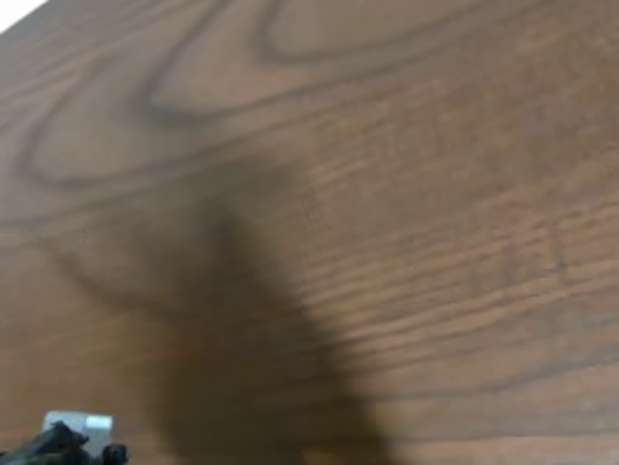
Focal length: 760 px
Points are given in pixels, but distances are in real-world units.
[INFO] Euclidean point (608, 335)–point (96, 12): 362 mm
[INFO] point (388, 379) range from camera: 334 mm
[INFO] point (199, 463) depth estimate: 402 mm
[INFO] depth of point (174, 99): 434 mm
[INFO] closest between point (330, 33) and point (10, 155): point (330, 33)
